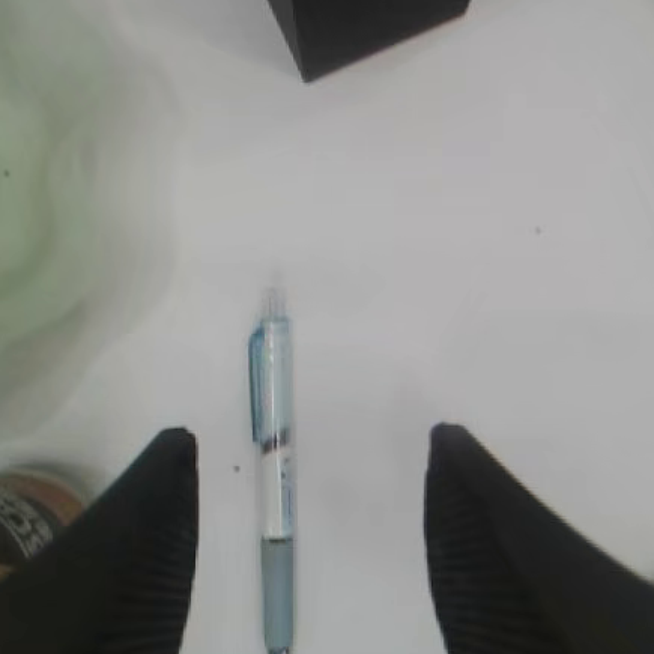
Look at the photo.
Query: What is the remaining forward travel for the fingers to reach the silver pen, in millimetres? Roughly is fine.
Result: 152 mm
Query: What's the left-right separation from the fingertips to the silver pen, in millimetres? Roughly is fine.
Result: Left: 14 mm
